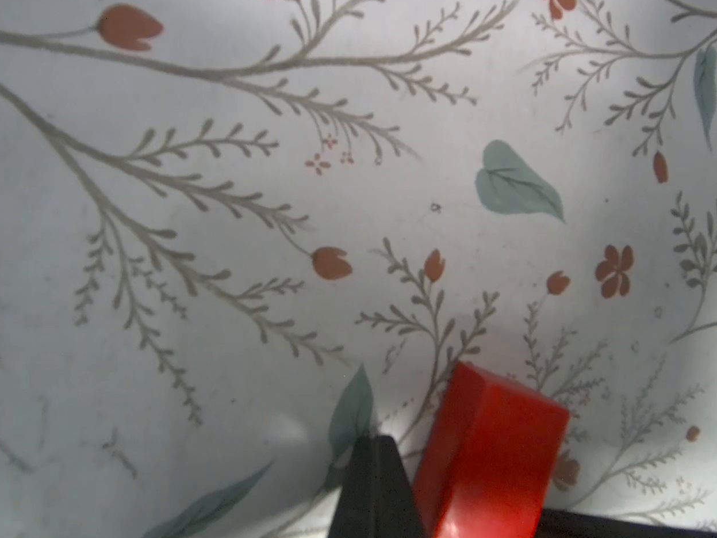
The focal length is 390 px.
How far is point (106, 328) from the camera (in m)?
0.08
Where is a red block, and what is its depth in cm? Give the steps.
Position in the image: (493, 448)
Opposite edges: (421, 461), (543, 501)
Apparent size = √((543 − 421)² + (501 − 461)²) = 128 px
Real size ≈ 3.0 cm
Distance from the camera = focal length × real size ÷ apparent size = 390 × 3.0 ÷ 128 = 9.1 cm
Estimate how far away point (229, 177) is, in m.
0.08
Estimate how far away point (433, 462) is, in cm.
9.6
